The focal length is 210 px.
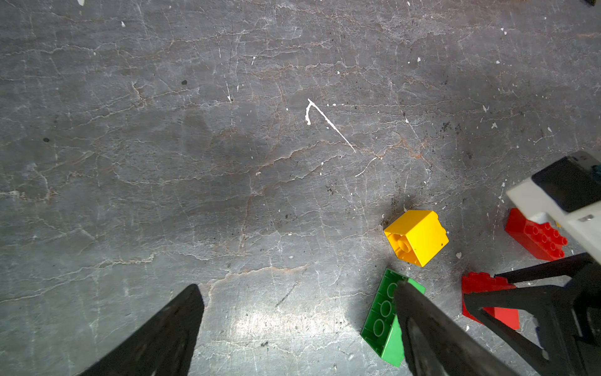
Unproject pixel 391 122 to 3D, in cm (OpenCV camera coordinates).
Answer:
(10.1, -5.9, 23.1)

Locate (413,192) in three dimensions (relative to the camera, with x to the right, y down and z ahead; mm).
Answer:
(124, 13, 228)

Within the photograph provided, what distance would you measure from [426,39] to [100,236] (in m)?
0.379

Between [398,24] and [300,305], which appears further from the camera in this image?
[398,24]

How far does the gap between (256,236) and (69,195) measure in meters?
0.138

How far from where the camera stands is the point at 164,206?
16.7 centimetres

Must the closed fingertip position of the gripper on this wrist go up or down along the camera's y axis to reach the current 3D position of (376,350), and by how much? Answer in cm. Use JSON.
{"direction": "down", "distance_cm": 8.0}

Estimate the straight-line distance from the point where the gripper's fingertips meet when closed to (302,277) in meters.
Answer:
0.098

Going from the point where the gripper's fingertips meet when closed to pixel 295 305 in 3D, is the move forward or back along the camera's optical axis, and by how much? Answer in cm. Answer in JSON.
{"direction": "forward", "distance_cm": 8.8}

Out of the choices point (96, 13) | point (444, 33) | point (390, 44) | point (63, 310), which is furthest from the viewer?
point (444, 33)

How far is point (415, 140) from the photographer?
237mm

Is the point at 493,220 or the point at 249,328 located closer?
the point at 249,328

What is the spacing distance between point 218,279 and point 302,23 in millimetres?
242

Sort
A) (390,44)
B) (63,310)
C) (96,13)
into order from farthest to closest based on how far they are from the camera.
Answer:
(390,44) > (96,13) > (63,310)

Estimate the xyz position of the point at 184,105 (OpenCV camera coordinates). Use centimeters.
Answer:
(-9.9, -6.0, 18.0)

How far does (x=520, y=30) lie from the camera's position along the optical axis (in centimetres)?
30.8

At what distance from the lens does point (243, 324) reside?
0.171 meters

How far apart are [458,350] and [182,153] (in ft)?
0.640

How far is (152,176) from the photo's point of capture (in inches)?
6.59

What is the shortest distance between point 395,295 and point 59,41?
0.929 ft

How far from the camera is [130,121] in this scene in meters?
0.168

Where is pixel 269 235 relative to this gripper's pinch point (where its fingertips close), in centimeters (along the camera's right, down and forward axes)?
(-2.7, -0.5, 8.9)

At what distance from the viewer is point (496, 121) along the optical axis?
0.274 meters

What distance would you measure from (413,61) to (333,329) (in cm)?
28.4

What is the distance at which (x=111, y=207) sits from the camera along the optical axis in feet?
0.519

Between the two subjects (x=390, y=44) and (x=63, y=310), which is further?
(x=390, y=44)

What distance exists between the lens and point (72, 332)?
14.4cm
